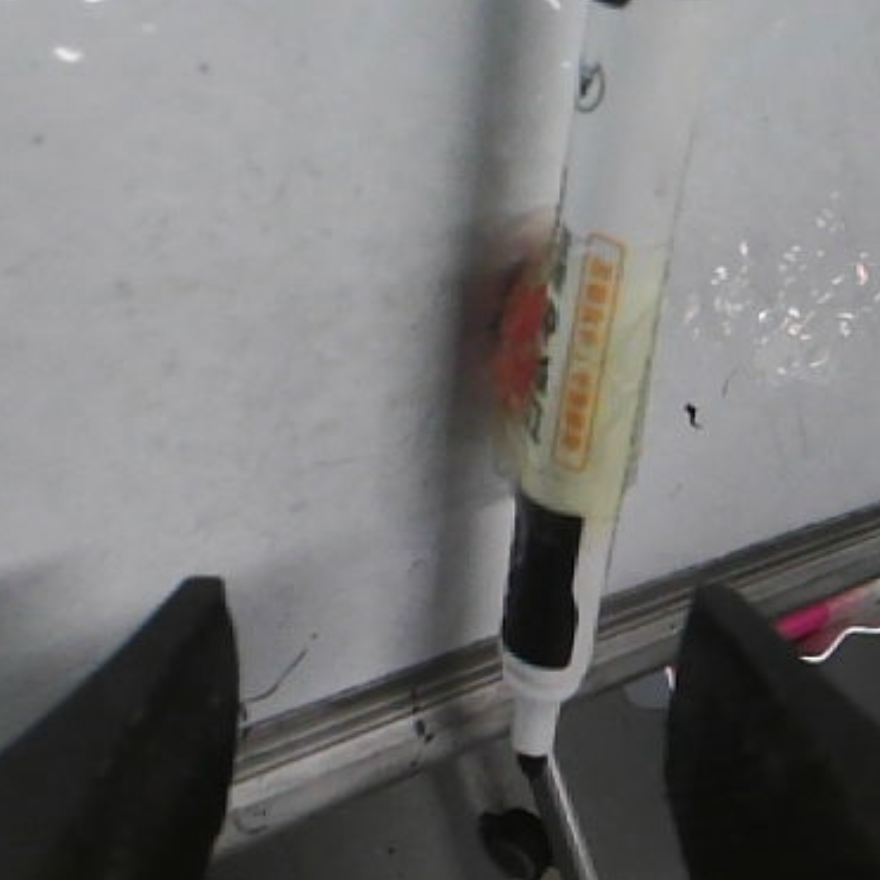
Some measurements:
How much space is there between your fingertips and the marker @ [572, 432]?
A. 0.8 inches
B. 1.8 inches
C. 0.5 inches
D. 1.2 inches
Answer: B
